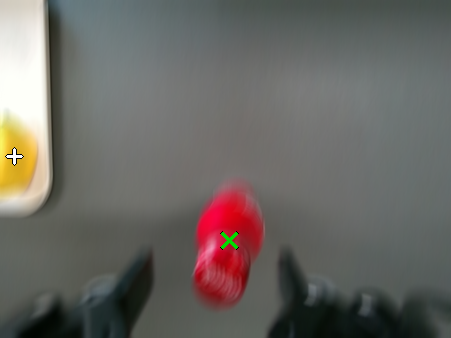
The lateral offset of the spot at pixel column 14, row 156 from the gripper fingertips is 9 inches to the left.
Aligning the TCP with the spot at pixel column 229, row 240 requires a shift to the right.
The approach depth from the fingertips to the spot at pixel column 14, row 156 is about 5 inches.
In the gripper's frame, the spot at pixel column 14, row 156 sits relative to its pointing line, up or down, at 2 inches up.
